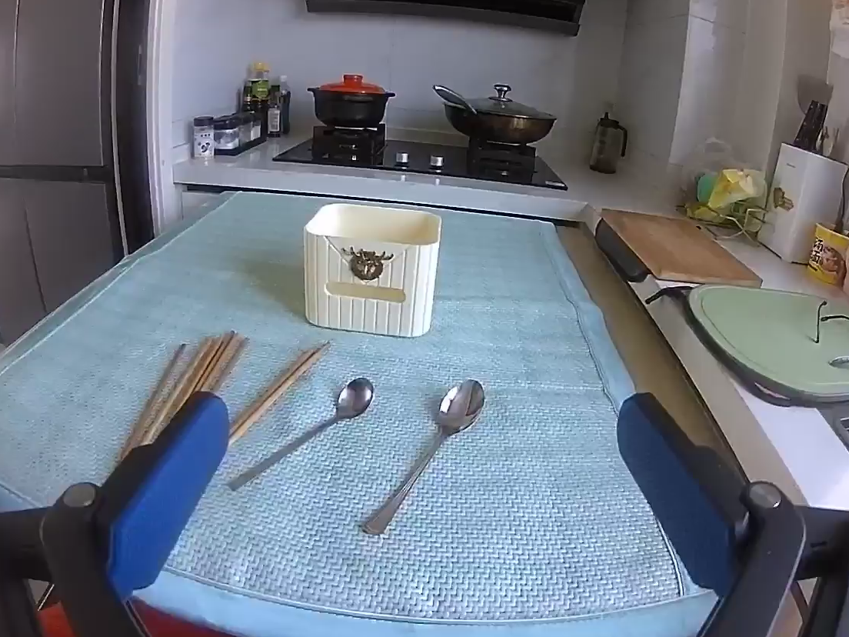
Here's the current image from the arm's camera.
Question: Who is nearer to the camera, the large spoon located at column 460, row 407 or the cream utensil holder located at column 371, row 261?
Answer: The large spoon.

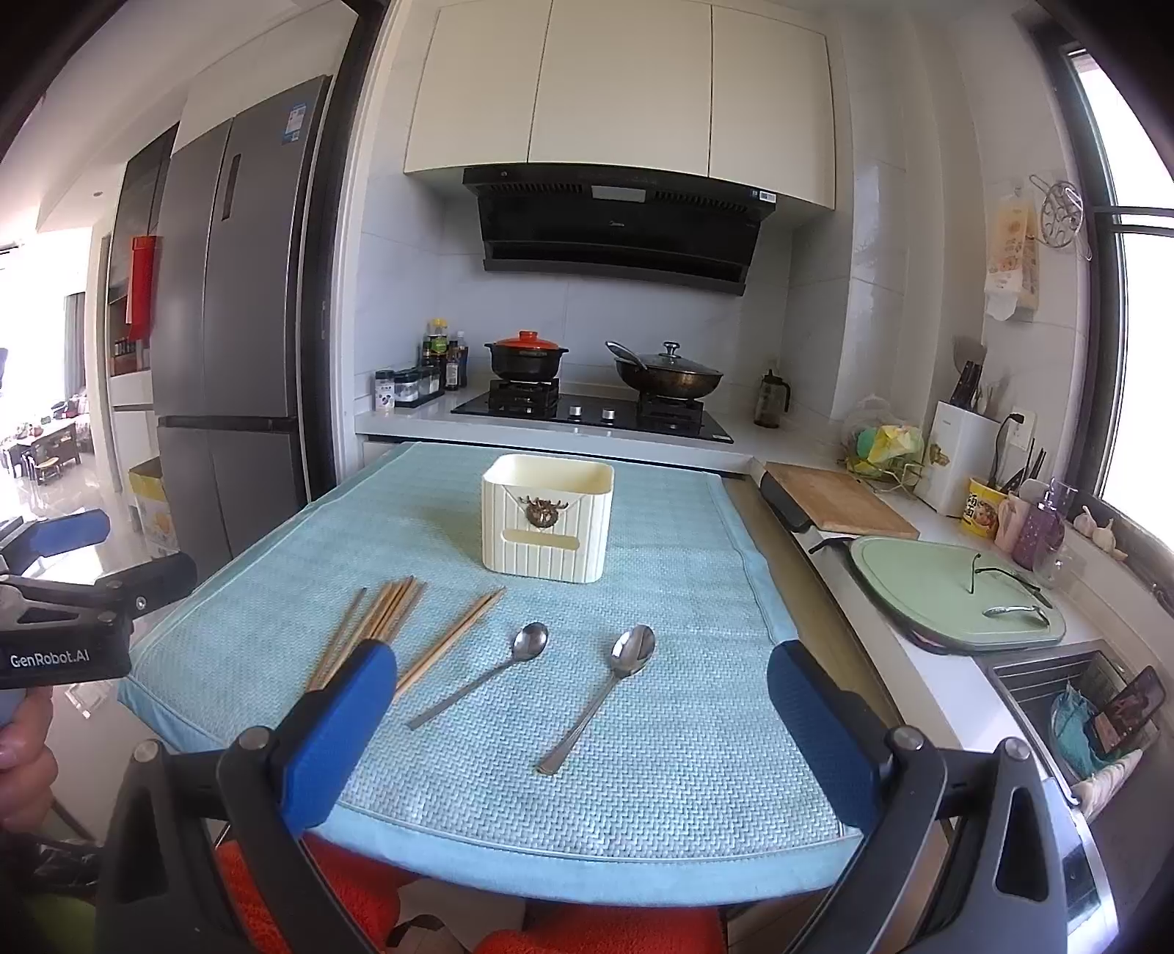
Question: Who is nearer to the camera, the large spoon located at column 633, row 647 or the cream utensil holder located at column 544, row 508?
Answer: The large spoon.

